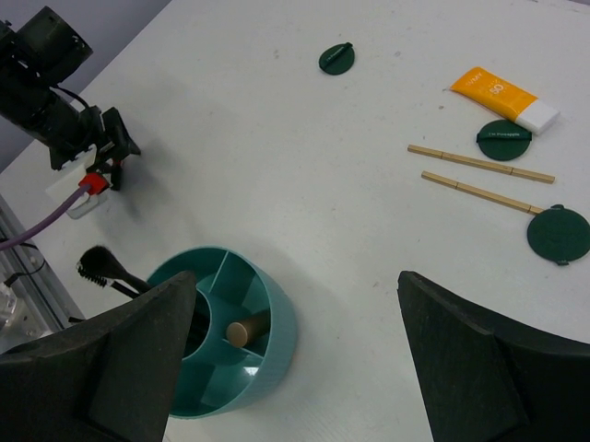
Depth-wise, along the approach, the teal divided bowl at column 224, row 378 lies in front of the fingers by 2 inches.
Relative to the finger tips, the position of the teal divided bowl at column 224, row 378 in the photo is lower.
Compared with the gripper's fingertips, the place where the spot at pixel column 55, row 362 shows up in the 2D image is lower.
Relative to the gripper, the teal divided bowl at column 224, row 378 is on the left.
